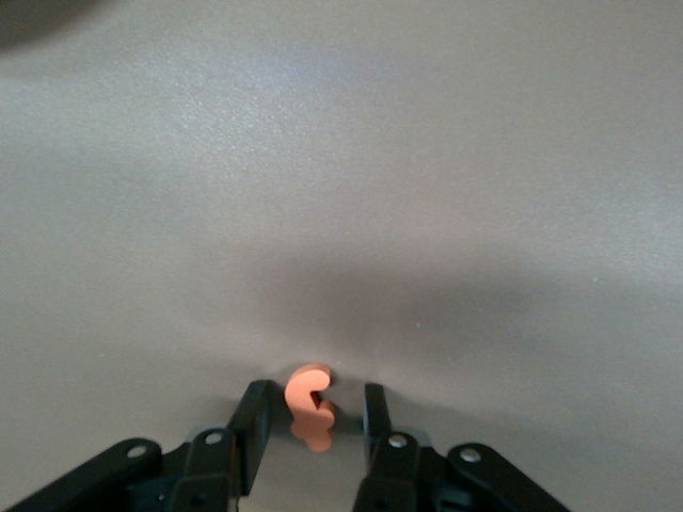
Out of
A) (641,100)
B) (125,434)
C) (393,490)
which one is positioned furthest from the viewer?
(125,434)

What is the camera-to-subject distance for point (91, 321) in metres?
0.157

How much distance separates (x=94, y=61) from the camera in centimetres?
14.7

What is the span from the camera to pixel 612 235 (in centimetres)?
14.6

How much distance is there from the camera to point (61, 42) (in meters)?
0.147

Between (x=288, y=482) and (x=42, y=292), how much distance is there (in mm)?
120

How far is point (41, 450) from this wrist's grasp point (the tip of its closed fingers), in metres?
0.112

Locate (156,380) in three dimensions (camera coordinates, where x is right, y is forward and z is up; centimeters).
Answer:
(-7.3, 15.9, -4.7)

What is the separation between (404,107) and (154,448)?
0.434ft

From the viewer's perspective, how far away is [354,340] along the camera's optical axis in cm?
15.4

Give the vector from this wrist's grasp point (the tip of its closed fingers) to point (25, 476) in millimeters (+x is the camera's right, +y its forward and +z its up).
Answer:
(-118, 2, -28)

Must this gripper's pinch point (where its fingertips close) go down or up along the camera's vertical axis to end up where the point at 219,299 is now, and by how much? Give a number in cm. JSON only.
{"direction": "up", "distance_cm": 4.4}

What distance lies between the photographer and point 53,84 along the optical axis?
148mm

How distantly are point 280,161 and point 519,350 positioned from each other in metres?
0.112

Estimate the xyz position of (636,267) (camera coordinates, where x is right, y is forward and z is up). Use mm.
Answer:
(105, 147, -3)

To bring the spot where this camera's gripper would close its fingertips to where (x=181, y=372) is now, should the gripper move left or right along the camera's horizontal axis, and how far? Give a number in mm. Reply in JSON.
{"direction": "left", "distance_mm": 52}

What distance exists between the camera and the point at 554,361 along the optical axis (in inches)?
5.99

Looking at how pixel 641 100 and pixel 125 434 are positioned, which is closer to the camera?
pixel 641 100

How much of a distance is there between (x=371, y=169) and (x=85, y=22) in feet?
0.375

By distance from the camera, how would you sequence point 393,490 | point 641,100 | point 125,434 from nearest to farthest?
point 393,490 < point 641,100 < point 125,434

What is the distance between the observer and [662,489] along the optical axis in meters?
0.156

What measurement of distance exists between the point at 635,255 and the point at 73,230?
0.678ft

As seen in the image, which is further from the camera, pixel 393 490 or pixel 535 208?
pixel 535 208

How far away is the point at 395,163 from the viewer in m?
0.147

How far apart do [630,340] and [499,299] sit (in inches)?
1.99

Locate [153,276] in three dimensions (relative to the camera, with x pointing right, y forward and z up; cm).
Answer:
(-7.2, 15.4, -0.7)
